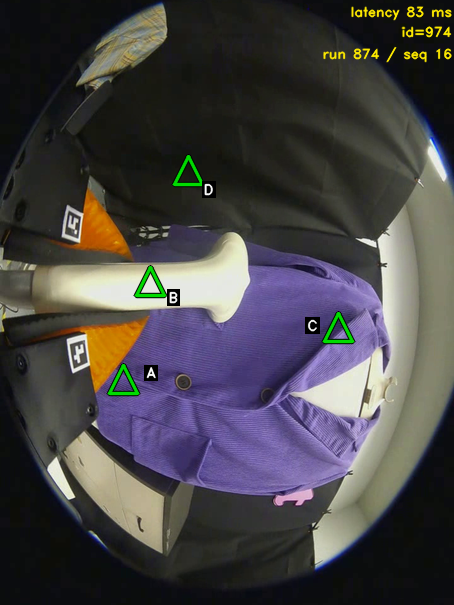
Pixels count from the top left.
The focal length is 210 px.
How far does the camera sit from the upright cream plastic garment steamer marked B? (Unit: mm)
119 mm
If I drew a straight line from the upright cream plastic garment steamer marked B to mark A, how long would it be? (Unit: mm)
216 mm
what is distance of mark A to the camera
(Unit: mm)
249 mm
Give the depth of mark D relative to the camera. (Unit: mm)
776 mm
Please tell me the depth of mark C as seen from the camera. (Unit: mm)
274 mm
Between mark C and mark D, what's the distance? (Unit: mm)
899 mm
